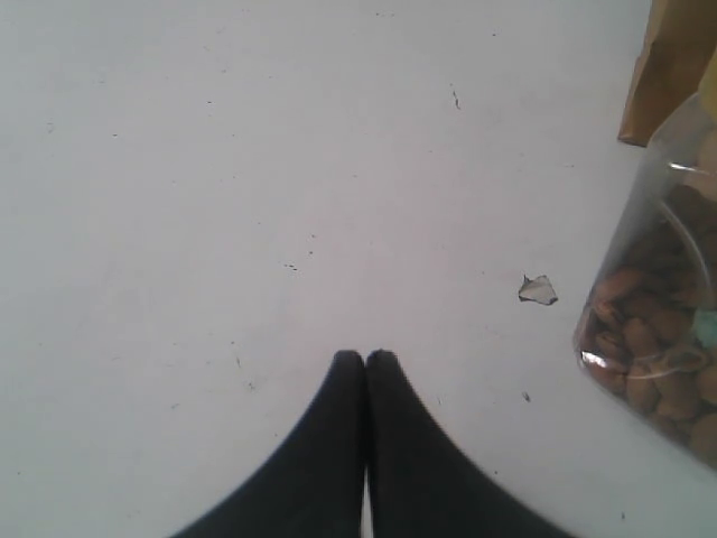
Query: Report the depth value at the speckled white counter at (x=225, y=168). Roughly is fine.
Result: about 40 centimeters
Query: Which is at less depth: point (x=654, y=44) or point (x=28, y=82)?
Result: point (x=654, y=44)
Query: closest to cam between point (x=384, y=46) and point (x=557, y=261)?
Result: point (x=557, y=261)
Query: How far is point (x=270, y=28) located from the speckled white counter at (x=225, y=168)? Roughly is fine.
Result: about 24 centimeters
Query: Looking at this photo, what's the depth of point (x=351, y=512)? Roughly is fine.
Result: about 6 centimeters
Query: Estimate the camera's range to point (x=668, y=348). Roughly is fine.
Result: about 22 centimeters
Query: Tell me the distance from the viewpoint to point (x=270, y=28). Roughly is fine.
Result: about 57 centimeters
Query: Please give distance of point (x=28, y=82) from point (x=654, y=44). Roughly is fine.
Result: about 51 centimeters
